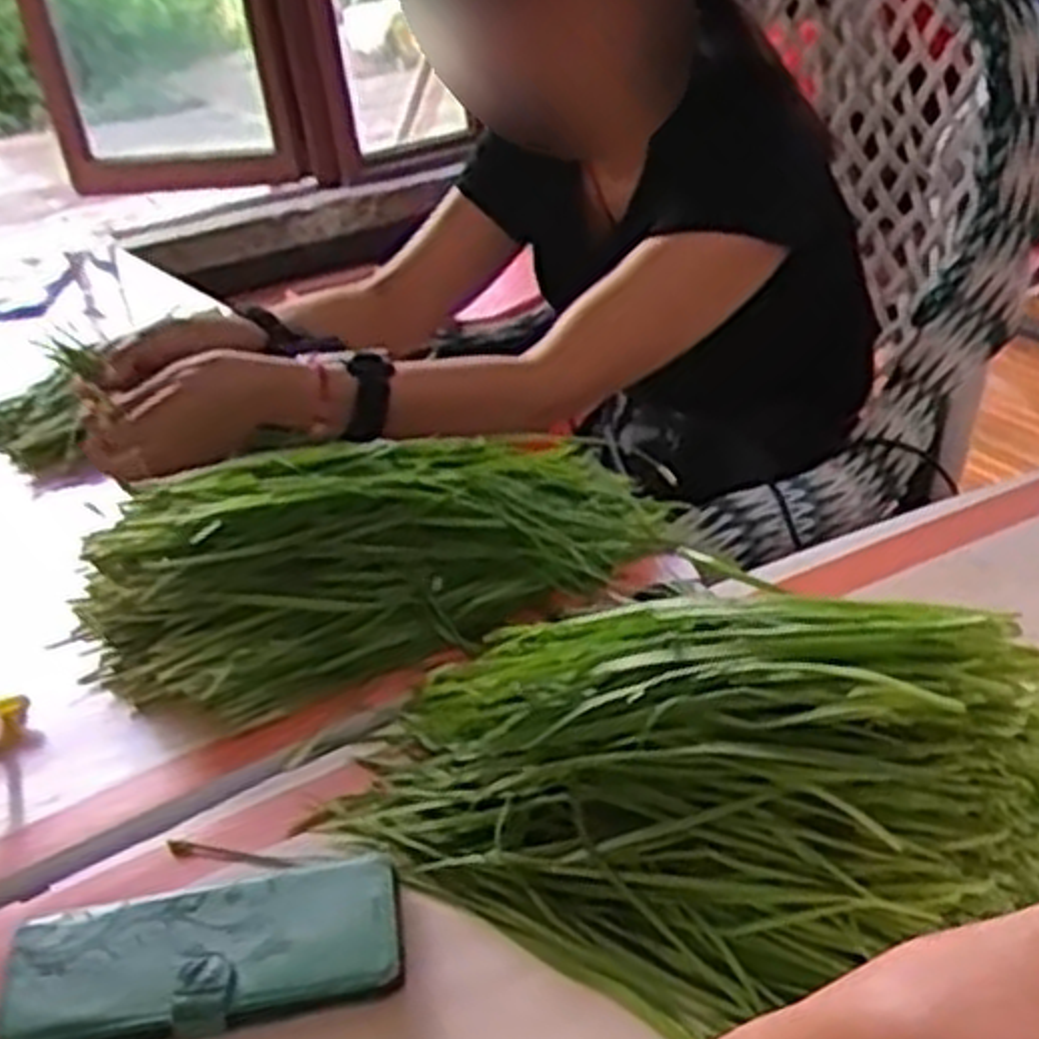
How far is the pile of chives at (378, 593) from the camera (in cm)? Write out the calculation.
Opposite edges: (95, 674), (630, 481)
Physical size: about 34.1 cm
Apparent size = sqrt((630 - 95)^2 + (674 - 481)^2) = 569 px
Focal length: about 1320 px
Depth = focal length * physical size / apparent size = 1320 * 34.1 / 569 = 79.1 cm
